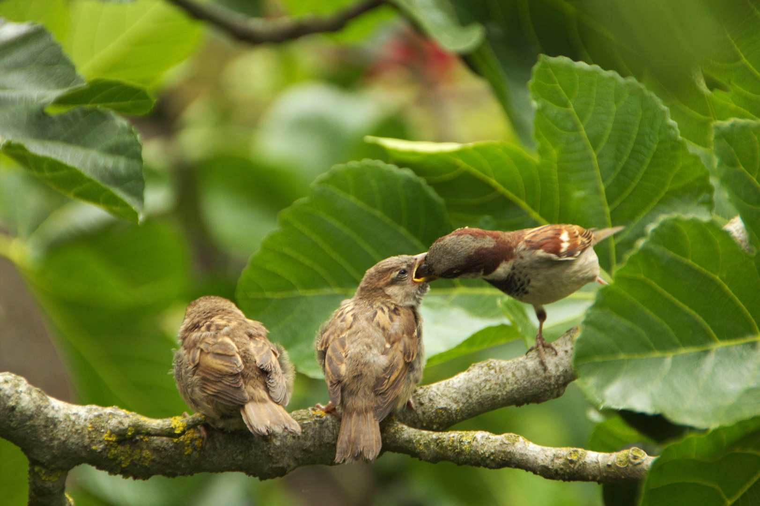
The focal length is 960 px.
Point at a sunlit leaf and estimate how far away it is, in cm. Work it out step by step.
Pixel: (344, 256)
Opposite edges: (246, 267), (499, 292)
Apparent span = sqrt((499 - 246)^2 + (292 - 267)^2) = 254 px
Physical span: about 16.5 cm
Distance = focal length * physical span / apparent span = 960 * 16.5 / 254 = 62.4 cm
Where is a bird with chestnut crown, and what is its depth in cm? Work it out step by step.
Pixel: (521, 264)
Opposite edges: (424, 259), (597, 267)
Apparent span = sqrt((597 - 424)^2 + (267 - 259)^2) = 173 px
Physical span: about 10.8 cm
Distance = focal length * physical span / apparent span = 960 * 10.8 / 173 = 59.9 cm
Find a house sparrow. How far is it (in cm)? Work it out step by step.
Pixel: (374, 354)
Opposite edges: (348, 462), (397, 256)
Apparent span = sqrt((397 - 348)^2 + (462 - 256)^2) = 212 px
Physical span: about 13.5 cm
Distance = focal length * physical span / apparent span = 960 * 13.5 / 212 = 61.1 cm
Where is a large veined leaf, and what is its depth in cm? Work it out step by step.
Pixel: (571, 163)
Opposite edges: (368, 139), (696, 157)
Apparent span = sqrt((696 - 368)^2 + (157 - 139)^2) = 328 px
Physical span: about 20.1 cm
Distance = focal length * physical span / apparent span = 960 * 20.1 / 328 = 58.8 cm
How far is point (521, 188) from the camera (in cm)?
61.4
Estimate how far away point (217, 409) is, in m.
0.570
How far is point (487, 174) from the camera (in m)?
0.609
